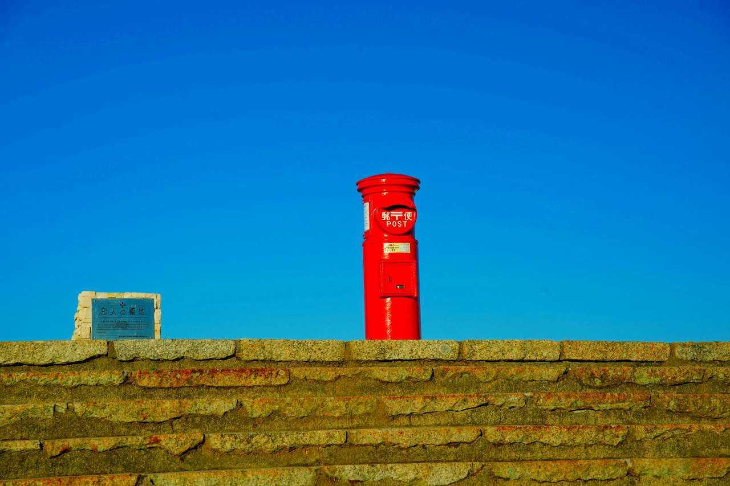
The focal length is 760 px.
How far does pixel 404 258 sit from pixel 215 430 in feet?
11.6

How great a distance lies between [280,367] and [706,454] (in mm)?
3457

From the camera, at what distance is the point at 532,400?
5938 millimetres

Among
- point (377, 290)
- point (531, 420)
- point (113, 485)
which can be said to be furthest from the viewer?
point (377, 290)

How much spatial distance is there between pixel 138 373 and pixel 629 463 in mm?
3717

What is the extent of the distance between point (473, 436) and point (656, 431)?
155 centimetres

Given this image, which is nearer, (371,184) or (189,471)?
(189,471)

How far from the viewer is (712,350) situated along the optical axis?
6.59 metres

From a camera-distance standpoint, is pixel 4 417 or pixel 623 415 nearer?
pixel 4 417

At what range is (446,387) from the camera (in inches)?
232

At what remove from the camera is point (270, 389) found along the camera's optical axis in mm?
5602

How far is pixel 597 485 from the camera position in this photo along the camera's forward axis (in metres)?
5.66

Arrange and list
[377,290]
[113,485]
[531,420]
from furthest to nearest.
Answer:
[377,290], [531,420], [113,485]

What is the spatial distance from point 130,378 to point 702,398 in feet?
14.9

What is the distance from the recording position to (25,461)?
4.98 metres

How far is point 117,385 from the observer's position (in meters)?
5.41

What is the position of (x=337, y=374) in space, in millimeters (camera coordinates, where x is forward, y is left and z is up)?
(5719, 203, -988)

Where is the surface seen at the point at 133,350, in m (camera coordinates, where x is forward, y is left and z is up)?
(5.54, 1.68, -0.78)

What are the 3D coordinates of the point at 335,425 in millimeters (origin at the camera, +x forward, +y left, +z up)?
(5547, 214, -1327)

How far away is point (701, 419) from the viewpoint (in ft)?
20.5

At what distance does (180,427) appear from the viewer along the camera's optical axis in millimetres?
5320

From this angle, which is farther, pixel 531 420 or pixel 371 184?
pixel 371 184

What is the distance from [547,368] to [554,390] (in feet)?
0.58
